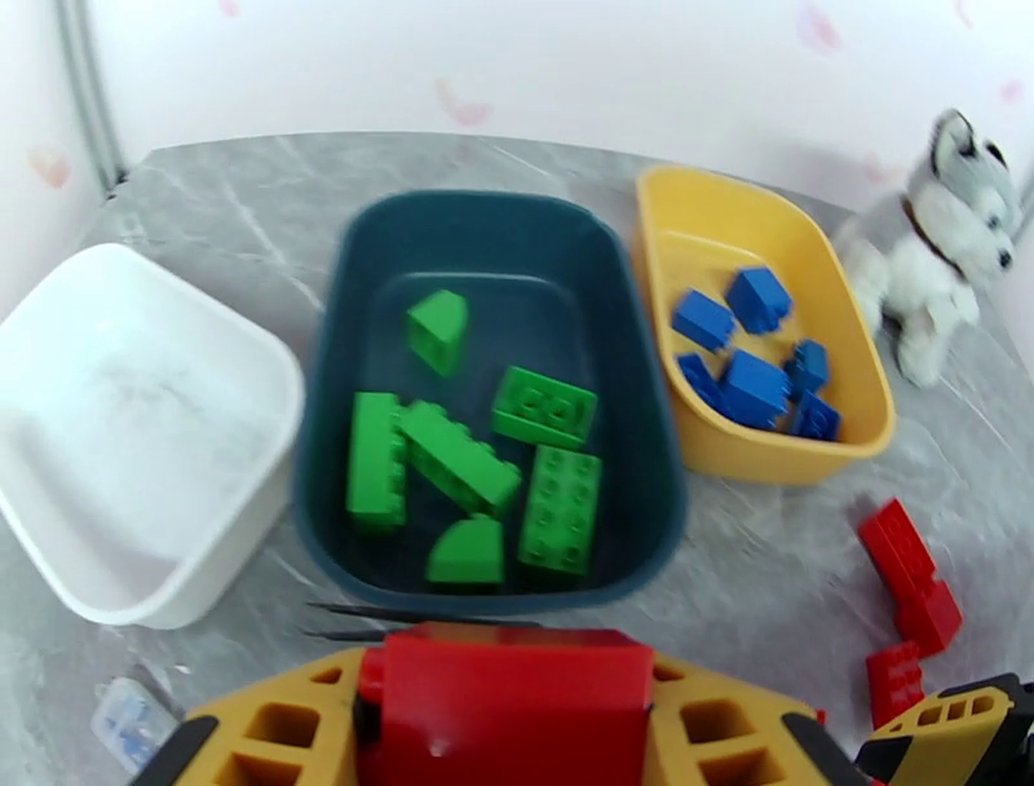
**Question:** Compared to 300 millimeters, is the dark teal tray at [540, 272] wider? Reply YES or NO.
**Answer:** NO.

**Question:** How far off is the white tray at [153, 405] from whoever took this picture? No need to be exact. Tell me briefly.
**Answer:** It's roughly 283 millimeters from the lens.

**Question:** Estimate the distance between the camera and the yellow tray at [708, 225]. No need to be exact. Tell me briefly.
**Answer:** It's roughly 405 millimeters from the lens.

